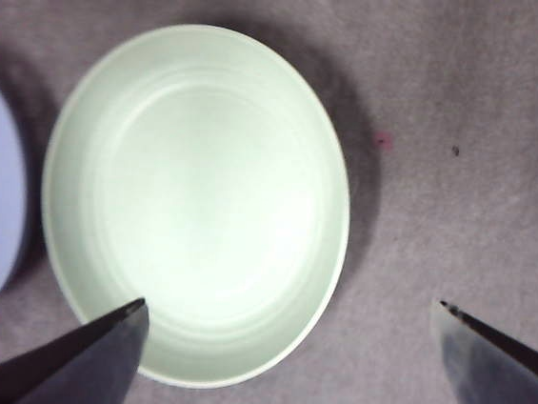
[request] How far forward of the tool tip is the pale green plate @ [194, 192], along the tool axis?
[reply] 142 millimeters
[request] Is the arm lined up on the pale green plate, give or take 50 millimeters? Yes or no?
[reply] No
